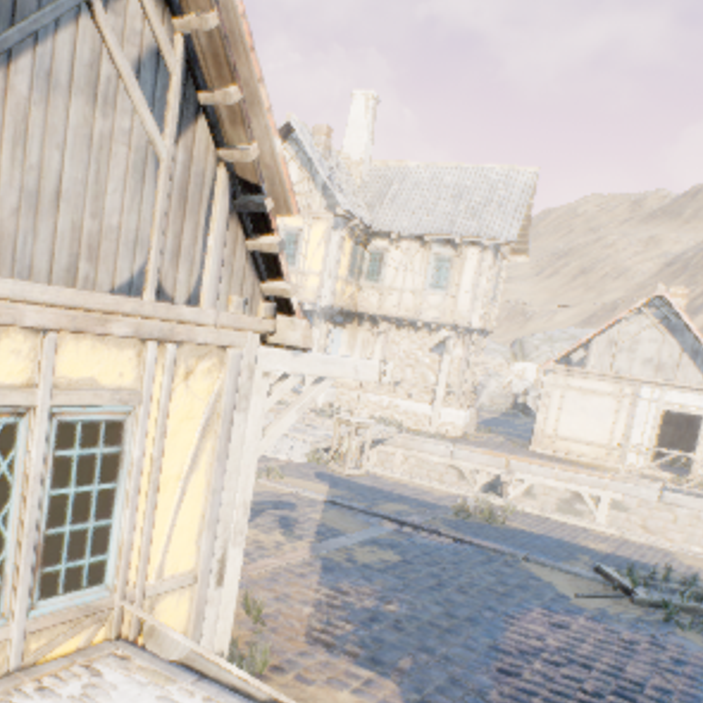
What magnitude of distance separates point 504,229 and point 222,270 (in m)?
23.6

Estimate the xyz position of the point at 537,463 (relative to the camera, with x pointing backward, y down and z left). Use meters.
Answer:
(-24.51, 3.60, -5.57)

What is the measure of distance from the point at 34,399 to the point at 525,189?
27.1 m

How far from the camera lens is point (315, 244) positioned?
88.8 feet

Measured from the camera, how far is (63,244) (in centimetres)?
430

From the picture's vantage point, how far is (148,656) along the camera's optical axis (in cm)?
484

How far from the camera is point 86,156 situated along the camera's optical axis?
4.39m

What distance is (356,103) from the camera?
1231 inches

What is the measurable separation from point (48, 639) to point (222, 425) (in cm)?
203

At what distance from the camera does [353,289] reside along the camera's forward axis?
2912 centimetres

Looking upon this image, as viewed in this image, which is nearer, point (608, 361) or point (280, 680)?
point (280, 680)

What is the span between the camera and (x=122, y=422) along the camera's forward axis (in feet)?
16.0

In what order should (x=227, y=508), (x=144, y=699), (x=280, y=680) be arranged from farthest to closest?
(x=280, y=680) → (x=227, y=508) → (x=144, y=699)

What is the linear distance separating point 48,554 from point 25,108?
2.58 m

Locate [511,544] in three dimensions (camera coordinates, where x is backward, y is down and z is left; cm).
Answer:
(-1339, 338, -266)

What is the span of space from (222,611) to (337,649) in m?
1.72

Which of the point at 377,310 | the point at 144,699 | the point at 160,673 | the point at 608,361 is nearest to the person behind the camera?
the point at 144,699

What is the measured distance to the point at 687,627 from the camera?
400 inches

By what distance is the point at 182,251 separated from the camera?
5.21 m

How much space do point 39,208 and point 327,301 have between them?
22778 millimetres

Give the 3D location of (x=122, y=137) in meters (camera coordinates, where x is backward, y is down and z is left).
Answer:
(-4.62, -1.28, 1.40)

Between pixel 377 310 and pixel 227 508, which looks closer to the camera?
pixel 227 508

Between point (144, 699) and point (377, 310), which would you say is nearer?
point (144, 699)
